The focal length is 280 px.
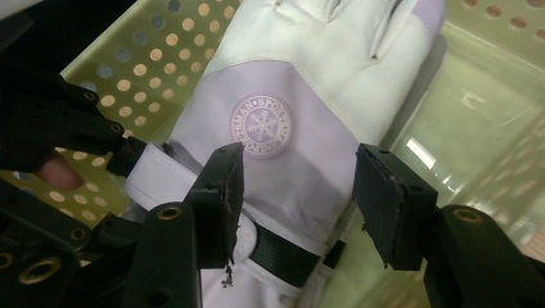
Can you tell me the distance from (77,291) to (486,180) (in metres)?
0.192

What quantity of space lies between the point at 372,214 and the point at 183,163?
9.2cm

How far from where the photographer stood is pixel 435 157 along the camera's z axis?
0.172m

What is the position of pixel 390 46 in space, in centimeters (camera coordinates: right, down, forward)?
(5.4, -4.9, 12.8)

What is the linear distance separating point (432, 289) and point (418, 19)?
0.388 feet

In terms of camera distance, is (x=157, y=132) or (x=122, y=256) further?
(x=157, y=132)

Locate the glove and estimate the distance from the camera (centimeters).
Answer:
(307, 69), 12.9 centimeters

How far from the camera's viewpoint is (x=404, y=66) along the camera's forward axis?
12.8 centimetres

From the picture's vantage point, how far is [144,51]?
7.13 inches

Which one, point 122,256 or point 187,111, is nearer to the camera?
point 122,256

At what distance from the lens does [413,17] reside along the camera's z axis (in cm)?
12.9

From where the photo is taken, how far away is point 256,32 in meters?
0.140

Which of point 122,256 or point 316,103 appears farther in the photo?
point 316,103

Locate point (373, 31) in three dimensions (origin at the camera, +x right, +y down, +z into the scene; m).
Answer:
(0.047, -0.057, 0.130)

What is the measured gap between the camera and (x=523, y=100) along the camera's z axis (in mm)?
169

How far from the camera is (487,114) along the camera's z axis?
0.563 ft

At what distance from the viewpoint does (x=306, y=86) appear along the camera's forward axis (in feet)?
0.422

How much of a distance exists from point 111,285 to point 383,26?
14.2cm
